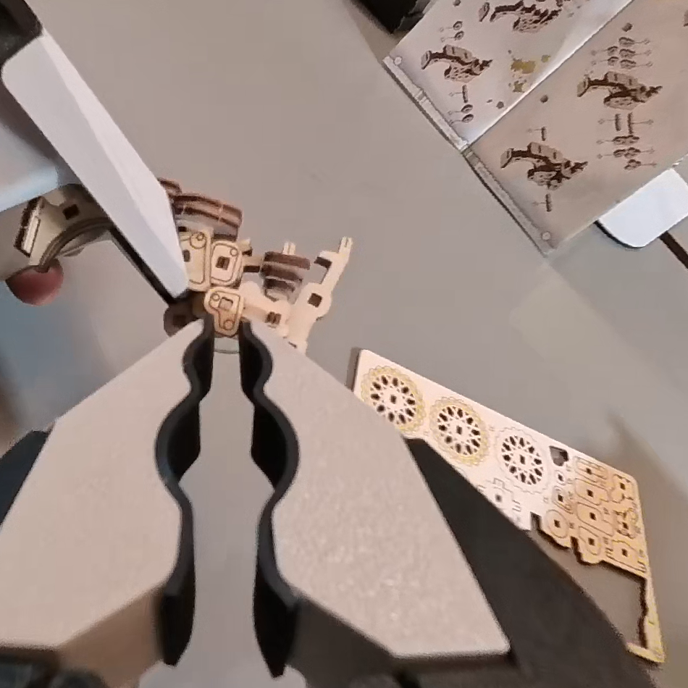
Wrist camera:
Prompt: By how much does the camera's distance to the grey table at (212,93) exceed its distance to the model at (276,274)? Use a full sentence.
Response: The camera's distance to the grey table at (212,93) is greater than its distance to the model at (276,274) by 165mm.

Prompt: Can you tell if the instruction sheet at (611,56) is more than 210mm away from the camera?
Response: yes

Prompt: Distance of the spot at (680,3) from the lens? Use a full sentence.
Response: The camera is separated from the spot at (680,3) by 369mm.

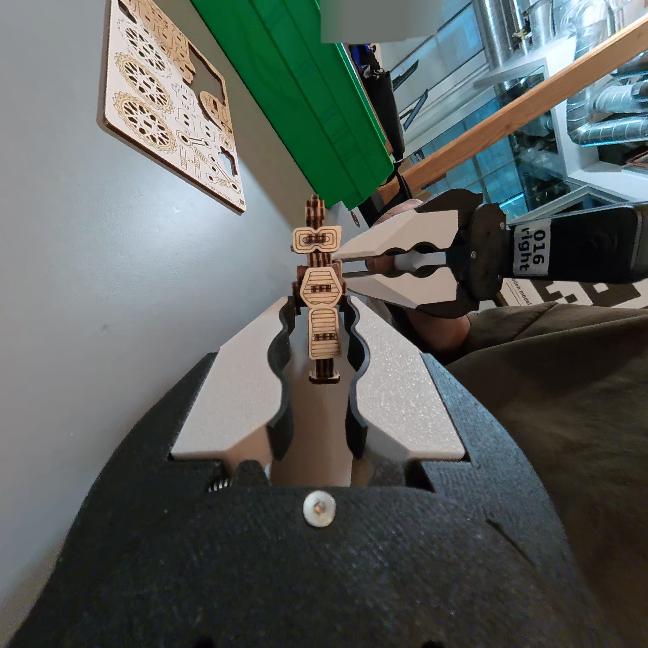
Prompt: By how much does the camera's distance to the spot at (525,307) exceed its distance to the small partly built wooden model at (321,287)? Use a full sentence.
Response: The camera's distance to the spot at (525,307) is greater than its distance to the small partly built wooden model at (321,287) by 273mm.

Prompt: Can you tell if the long bright green plastic box at (298,91) is more than 700mm away from the camera?
Response: no

Prompt: Distance of the spot at (53,262) from the lens? Use a full sentence.
Response: The camera is separated from the spot at (53,262) by 98mm.

